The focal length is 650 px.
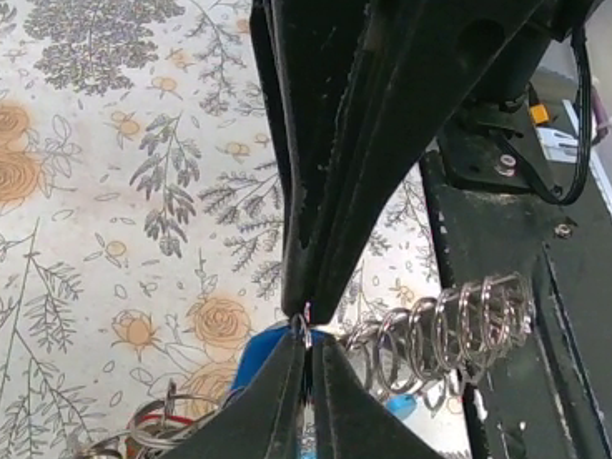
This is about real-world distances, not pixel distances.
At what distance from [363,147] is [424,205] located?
0.266m

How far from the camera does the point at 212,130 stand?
1.264 ft

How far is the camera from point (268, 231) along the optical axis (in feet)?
1.122

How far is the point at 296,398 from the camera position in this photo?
0.345 ft

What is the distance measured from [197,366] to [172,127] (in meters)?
0.157

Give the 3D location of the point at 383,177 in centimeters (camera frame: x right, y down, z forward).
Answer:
(1.5, -1.0, 12.5)

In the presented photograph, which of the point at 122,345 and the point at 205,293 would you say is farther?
the point at 205,293

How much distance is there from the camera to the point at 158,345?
28.6 centimetres

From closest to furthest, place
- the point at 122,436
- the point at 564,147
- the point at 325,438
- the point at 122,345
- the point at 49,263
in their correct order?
the point at 325,438, the point at 122,436, the point at 122,345, the point at 49,263, the point at 564,147

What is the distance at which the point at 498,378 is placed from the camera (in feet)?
1.007

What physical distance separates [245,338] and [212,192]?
93 millimetres

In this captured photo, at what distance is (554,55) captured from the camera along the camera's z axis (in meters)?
0.524

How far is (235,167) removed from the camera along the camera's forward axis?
36.9 cm

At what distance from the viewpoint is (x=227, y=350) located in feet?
0.954

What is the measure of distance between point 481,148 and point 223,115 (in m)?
0.162

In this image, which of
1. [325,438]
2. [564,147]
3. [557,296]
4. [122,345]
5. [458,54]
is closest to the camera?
[325,438]

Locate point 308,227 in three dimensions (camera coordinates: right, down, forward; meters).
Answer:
(0.001, 0.000, 0.135)

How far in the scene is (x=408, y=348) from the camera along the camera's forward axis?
16.0 cm

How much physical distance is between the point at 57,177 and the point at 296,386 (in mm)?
267

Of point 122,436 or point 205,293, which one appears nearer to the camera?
point 122,436

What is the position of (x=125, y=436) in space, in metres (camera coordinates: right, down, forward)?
(-0.071, 0.082, 0.253)

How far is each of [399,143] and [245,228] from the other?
226mm

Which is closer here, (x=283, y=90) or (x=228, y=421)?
(x=228, y=421)
